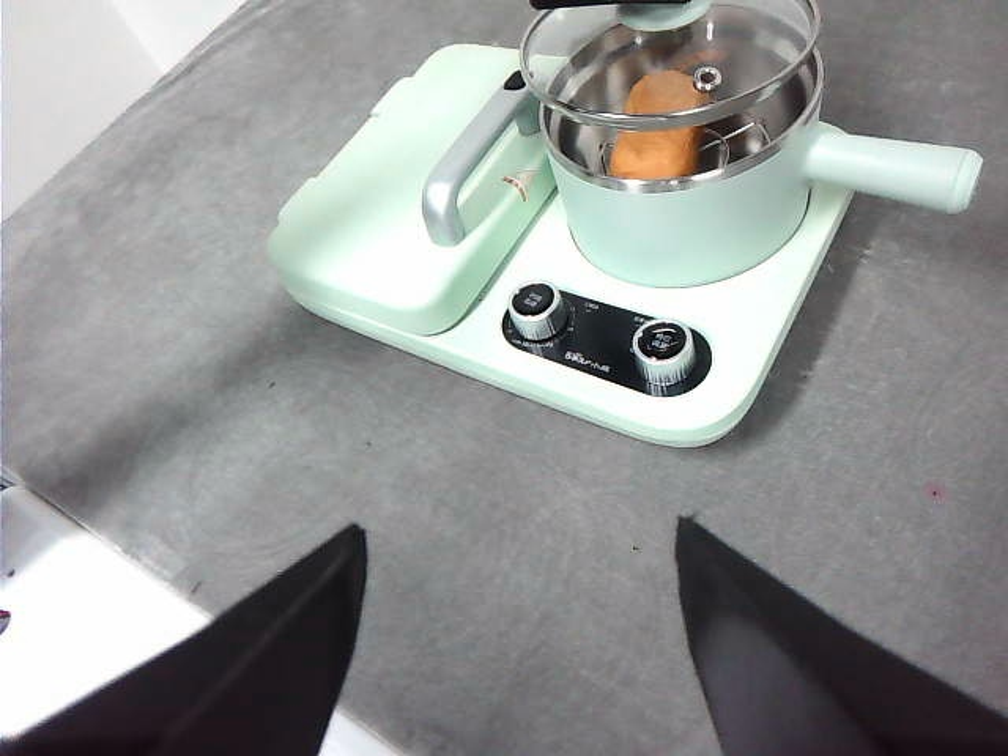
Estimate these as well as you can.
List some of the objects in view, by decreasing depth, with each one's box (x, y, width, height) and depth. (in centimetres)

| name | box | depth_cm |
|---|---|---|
| orange food item | [610, 71, 99, 109] | 39.5 |
| mint green pot | [542, 52, 441, 235] | 38.9 |

